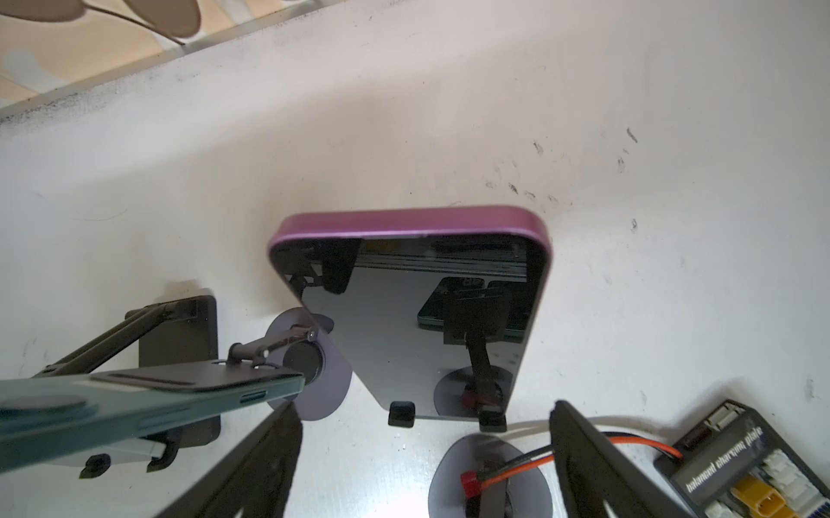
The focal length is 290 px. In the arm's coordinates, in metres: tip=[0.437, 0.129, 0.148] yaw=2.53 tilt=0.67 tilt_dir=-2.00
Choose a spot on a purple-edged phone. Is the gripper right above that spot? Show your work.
Purple-edged phone: pixel (430, 333)
Going straight down, the gripper lands at: (434, 387)
Offset right in the picture ≈ 0.004 m
Offset up in the picture ≈ 0.024 m
Picture right, in the arm's axes = (cos(yaw), sin(yaw)) = (cos(2.53), sin(2.53)) = (-0.819, 0.574)
Picture up, in the arm's axes = (-sin(yaw), cos(yaw)) = (-0.574, -0.819)
Move = offset right × picture right + offset up × picture up = 0.004 × (-0.819, 0.574) + 0.024 × (-0.574, -0.819) = (-0.017, -0.017) m
New position = tip + move = (0.437, 0.129) + (-0.017, -0.017) = (0.420, 0.112) m
Length of the move = √((-0.017)² + (-0.017)²) = 0.024 m
Lined up (within 0.02 m)? 0.024 ≥ 0.02, so no
